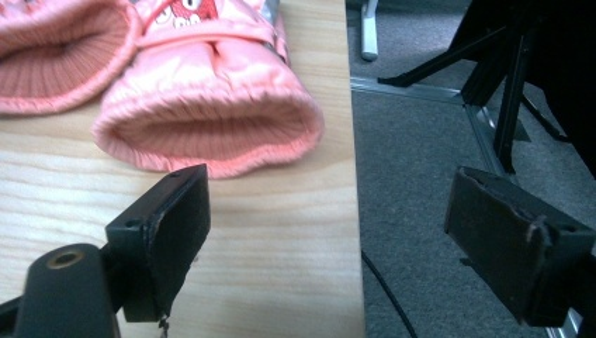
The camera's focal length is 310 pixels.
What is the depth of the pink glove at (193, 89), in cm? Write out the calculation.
True span ≈ 8.1 cm
Edges: (110, 89), (304, 89)
Apparent span = 304 - 110 = 194 px
Distance from the camera = focal length × true span / apparent span = 310 × 8.1 / 194 = 12.9 cm
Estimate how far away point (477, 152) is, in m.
1.043
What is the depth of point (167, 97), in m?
0.116
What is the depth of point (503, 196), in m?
0.074
